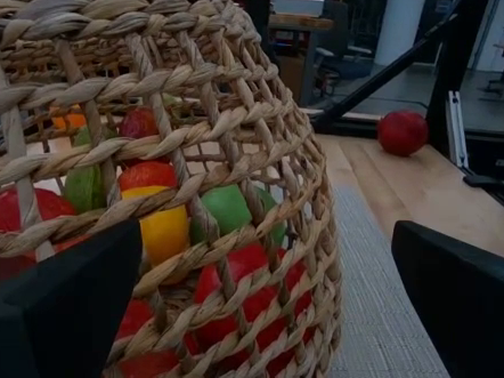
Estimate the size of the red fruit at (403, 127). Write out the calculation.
Actual size ≈ 8.2 cm
Edges: (403, 111), (403, 155)
Size in pixels = 155 - 111 = 44 px
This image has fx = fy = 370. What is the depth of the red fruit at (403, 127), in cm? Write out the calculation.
Depth = focal length × actual size / size in pixels = 370 × 8.2 / 44 = 69.0 cm
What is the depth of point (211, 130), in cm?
15.8
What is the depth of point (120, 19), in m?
0.150
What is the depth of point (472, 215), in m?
0.495
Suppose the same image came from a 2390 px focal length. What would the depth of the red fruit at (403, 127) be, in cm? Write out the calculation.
Depth = focal length × actual size / size in pixels = 2390 × 8.2 / 44 = 445.4 cm
